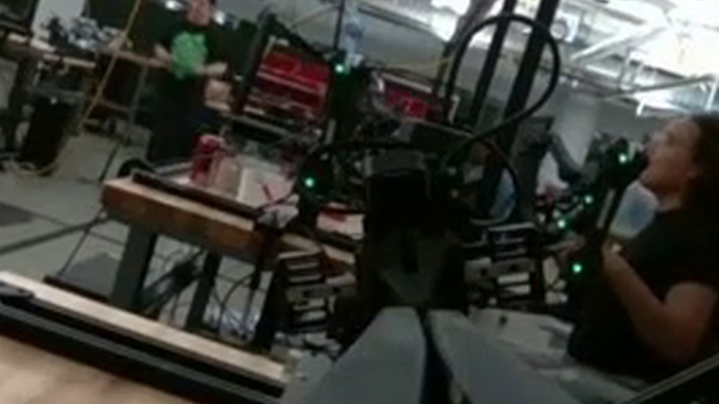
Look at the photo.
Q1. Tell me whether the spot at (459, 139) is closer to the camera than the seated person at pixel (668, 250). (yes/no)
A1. yes

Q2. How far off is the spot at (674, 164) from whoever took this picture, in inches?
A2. That's 84.2 inches.

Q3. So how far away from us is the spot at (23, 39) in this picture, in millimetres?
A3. I'd say 5426 millimetres.

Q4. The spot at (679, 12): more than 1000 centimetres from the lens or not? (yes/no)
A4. no

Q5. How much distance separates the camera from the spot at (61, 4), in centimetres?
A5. I'd say 563.4 centimetres.

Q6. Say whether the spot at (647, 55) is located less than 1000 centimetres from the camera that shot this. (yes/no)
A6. yes

